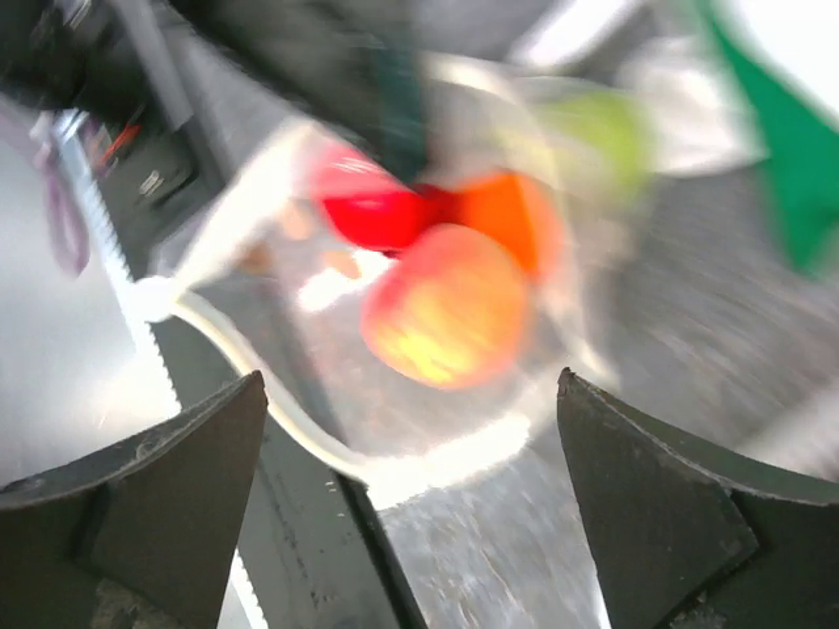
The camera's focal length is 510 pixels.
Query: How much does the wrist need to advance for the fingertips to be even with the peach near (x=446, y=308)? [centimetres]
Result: 7.2 cm
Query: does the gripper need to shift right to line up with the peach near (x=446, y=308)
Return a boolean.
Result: true
